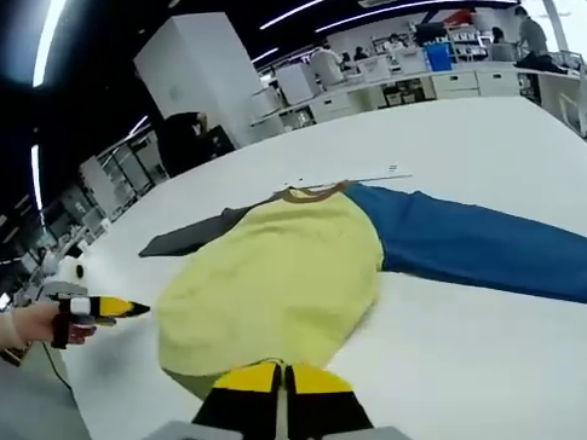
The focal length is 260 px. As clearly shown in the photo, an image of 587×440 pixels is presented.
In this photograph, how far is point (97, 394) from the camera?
0.222m

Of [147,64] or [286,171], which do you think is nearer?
[286,171]

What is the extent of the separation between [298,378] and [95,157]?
23.501ft

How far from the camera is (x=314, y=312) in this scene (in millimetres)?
226

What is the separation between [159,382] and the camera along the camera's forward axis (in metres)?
0.221

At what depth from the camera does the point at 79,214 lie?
4506 millimetres

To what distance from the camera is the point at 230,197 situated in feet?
2.157

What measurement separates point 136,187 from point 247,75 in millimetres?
4447

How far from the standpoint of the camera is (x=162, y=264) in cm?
49.5

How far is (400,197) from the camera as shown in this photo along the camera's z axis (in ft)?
1.127

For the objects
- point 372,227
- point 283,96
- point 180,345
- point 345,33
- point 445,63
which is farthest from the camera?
point 345,33

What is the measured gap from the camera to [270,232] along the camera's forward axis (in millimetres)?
404

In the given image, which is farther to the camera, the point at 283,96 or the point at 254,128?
the point at 254,128

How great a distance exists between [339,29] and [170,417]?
7.794 m

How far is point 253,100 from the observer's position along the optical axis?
2.556 meters

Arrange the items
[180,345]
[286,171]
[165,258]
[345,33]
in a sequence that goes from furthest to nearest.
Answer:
[345,33]
[286,171]
[165,258]
[180,345]

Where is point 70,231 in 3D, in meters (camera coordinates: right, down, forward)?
(-4.774, 0.101, 3.942)

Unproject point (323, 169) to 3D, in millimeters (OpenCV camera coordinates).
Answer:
(68, -112, 557)

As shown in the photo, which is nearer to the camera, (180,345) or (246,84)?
(180,345)

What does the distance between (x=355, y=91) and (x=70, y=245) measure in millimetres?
5411

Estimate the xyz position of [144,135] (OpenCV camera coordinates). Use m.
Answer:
(-3.764, -2.270, 5.510)

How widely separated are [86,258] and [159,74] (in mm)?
2716

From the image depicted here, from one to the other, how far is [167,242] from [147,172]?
638.8 cm
